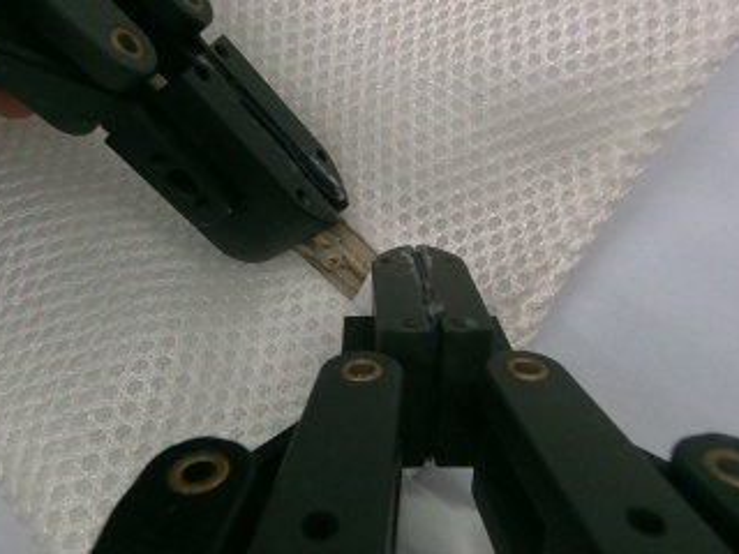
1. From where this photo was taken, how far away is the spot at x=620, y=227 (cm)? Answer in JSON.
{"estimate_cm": 11.8}
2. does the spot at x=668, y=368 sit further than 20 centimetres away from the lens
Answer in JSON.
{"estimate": false}
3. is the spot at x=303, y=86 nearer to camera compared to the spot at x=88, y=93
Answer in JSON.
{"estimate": false}
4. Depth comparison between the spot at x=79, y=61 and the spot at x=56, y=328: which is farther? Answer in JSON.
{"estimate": "spot at x=56, y=328"}
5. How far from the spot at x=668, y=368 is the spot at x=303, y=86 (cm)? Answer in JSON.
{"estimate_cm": 10.8}
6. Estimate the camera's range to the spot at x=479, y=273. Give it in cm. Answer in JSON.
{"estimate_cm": 10.0}
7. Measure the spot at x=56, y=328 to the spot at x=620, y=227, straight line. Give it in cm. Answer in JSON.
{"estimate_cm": 13.3}
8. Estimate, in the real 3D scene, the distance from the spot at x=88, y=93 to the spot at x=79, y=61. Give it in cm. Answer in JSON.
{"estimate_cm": 0.5}
